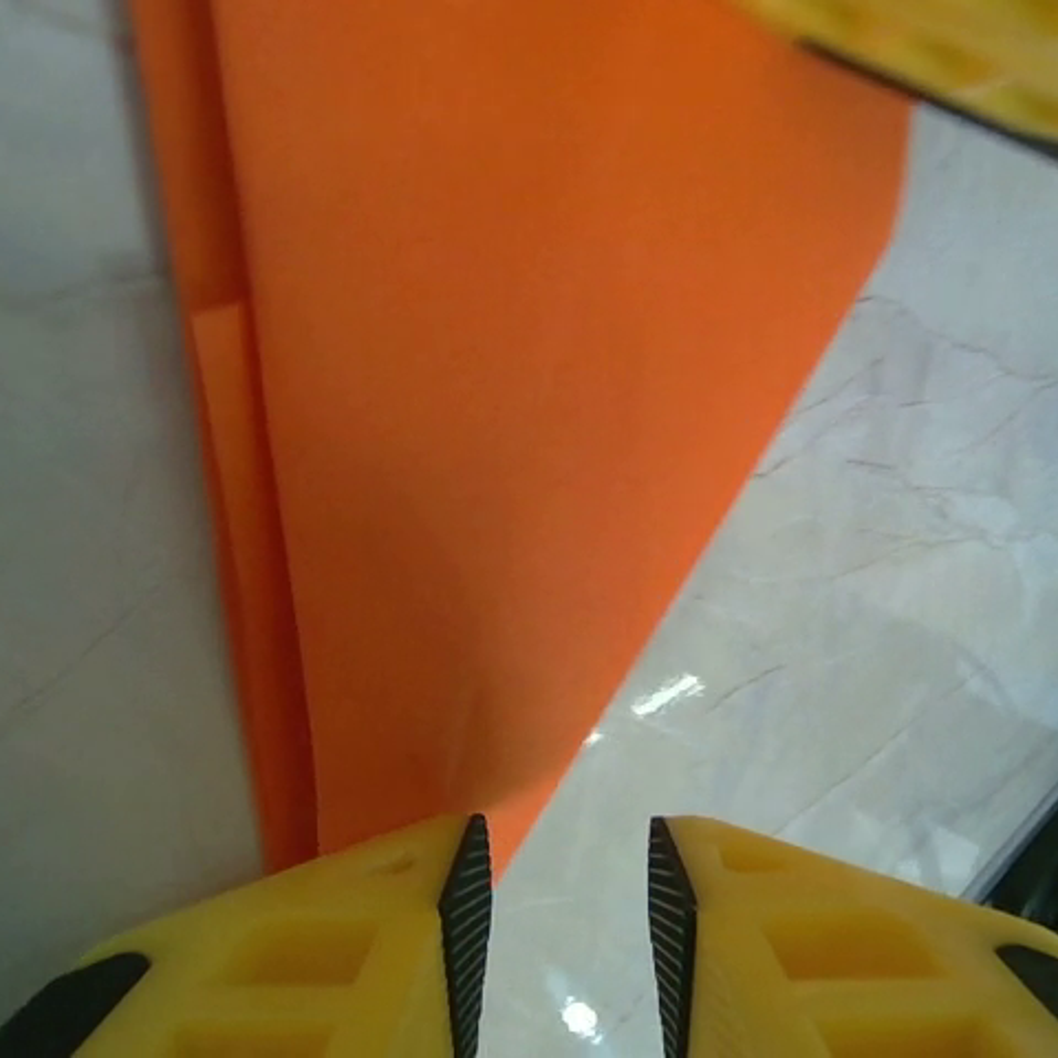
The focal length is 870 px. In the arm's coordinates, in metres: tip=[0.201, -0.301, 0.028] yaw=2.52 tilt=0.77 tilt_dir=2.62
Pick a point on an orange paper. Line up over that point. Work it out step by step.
Orange paper: at (530, 397)
Going straight down, the gripper lands at: (499, 809)
Error right in the picture ≈ 0.005 m
Error up in the picture ≈ 0.048 m
Picture right, in the arm's axes = (cos(yaw), sin(yaw)) = (cos(2.52), sin(2.52)) = (-0.813, 0.582)
Picture up, in the arm's axes = (-sin(yaw), cos(yaw)) = (-0.582, -0.813)
Move = error right × picture right + error up × picture up = 0.005 × (-0.813, 0.582) + 0.048 × (-0.582, -0.813) = (-0.032, -0.036) m
Goal = tip + move = (0.201, -0.301) + (-0.032, -0.036) = (0.169, -0.337) m
Length of the move = √((-0.032)² + (-0.036)²) = 0.048 m
Lined up already (within 0.02 m)? 0.048 ≥ 0.02, so no
